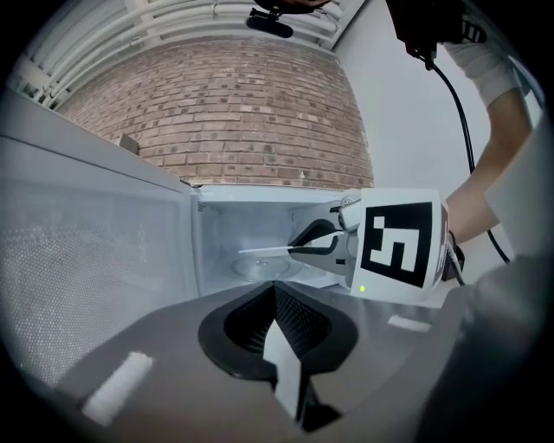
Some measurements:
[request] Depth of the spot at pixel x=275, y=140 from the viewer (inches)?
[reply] The depth is 22.7 inches.
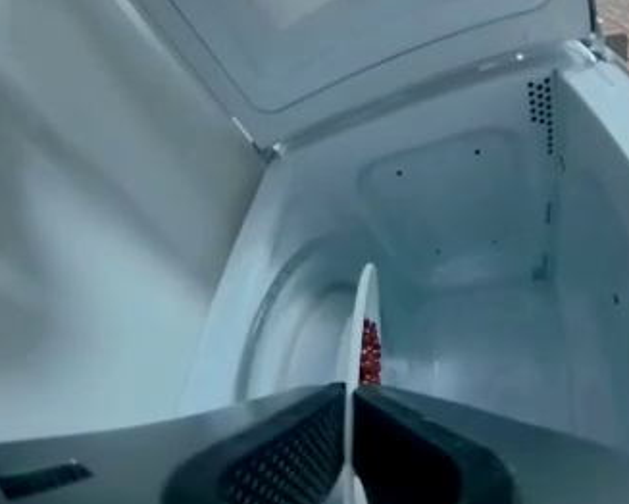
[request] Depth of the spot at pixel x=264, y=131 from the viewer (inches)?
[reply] The depth is 8.2 inches.
